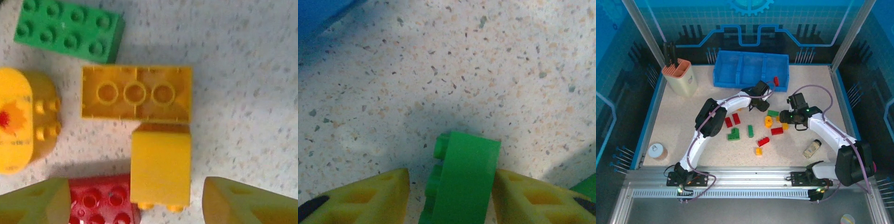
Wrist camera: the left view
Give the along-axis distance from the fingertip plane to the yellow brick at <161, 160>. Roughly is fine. The axial distance from the jaws to the yellow brick at <161, 160> is 5 centimeters.
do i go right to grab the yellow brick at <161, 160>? Yes
